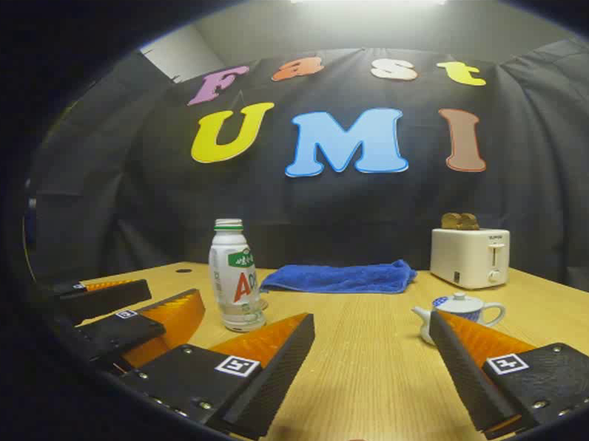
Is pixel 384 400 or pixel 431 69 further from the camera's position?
pixel 431 69

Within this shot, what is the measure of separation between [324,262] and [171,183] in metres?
0.712

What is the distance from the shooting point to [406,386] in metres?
0.145

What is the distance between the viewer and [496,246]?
0.343 m

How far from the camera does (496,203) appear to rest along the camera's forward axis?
549mm

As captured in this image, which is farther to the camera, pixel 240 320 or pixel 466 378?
pixel 240 320

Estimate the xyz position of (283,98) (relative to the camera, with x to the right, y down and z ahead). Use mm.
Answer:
(-77, -539, 817)

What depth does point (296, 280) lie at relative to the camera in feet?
1.733

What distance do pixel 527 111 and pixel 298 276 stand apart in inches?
40.54

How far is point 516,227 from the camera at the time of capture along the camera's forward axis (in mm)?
504

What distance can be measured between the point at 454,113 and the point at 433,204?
1.319 feet

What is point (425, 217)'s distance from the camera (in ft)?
2.038

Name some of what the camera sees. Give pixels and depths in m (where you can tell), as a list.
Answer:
- bottle [235, 278]: 0.287 m
- teapot [461, 313]

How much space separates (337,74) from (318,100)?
18.4 cm

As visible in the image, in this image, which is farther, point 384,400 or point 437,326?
point 384,400

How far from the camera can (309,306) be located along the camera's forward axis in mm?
413

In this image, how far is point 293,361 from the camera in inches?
3.97

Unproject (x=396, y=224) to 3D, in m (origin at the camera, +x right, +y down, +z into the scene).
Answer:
(0.299, 0.014, 0.647)
